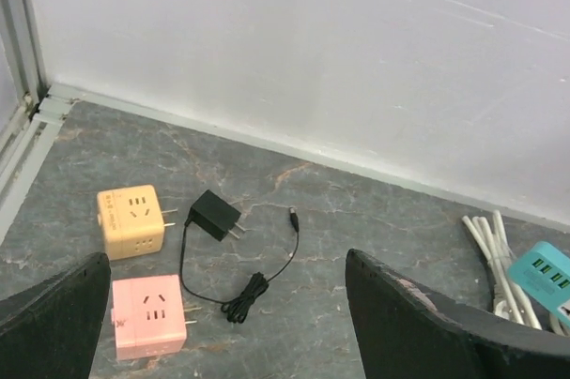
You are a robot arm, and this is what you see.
If a printer prints this photo starting from its top edge, which of the pink cube socket at pixel x=149, y=312 or the yellow cube socket at pixel x=130, y=221 gets printed first?
The yellow cube socket

To crop the yellow cube socket at pixel x=130, y=221 out of the photo while keeping the pink cube socket at pixel x=149, y=312, which edge should you trim from: bottom or top?
Top

If you guide a person facing the camera toward the pink cube socket at pixel x=149, y=312 by clock directions, with 12 straight ahead, is it closer to 9 o'clock or 3 o'clock?
3 o'clock

If the image were rotated by two quarter turns, would the yellow cube socket at pixel x=130, y=221 sit on the left or right?
Right

